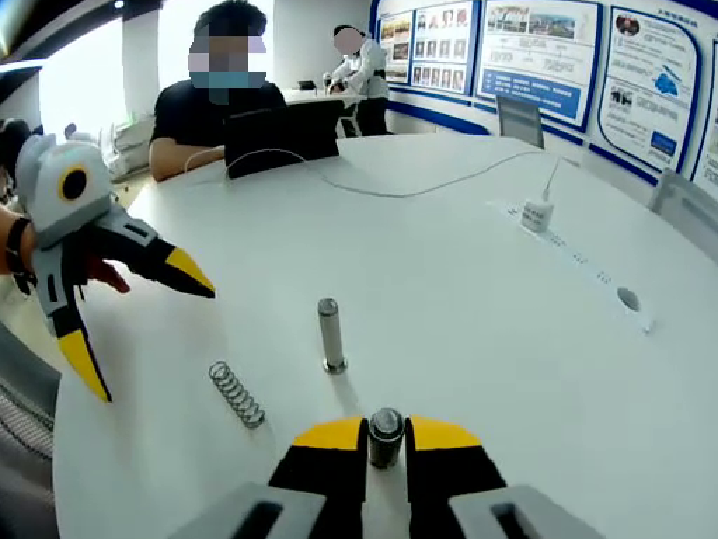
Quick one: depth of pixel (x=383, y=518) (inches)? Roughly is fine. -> 4in.
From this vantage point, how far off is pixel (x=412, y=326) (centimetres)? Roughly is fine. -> 22cm.
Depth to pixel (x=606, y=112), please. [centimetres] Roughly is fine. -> 121cm.
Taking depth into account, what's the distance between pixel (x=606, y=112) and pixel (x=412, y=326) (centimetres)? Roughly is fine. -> 212cm.
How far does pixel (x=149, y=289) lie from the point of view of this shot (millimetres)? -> 257mm.
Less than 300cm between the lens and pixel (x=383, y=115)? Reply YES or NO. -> YES.
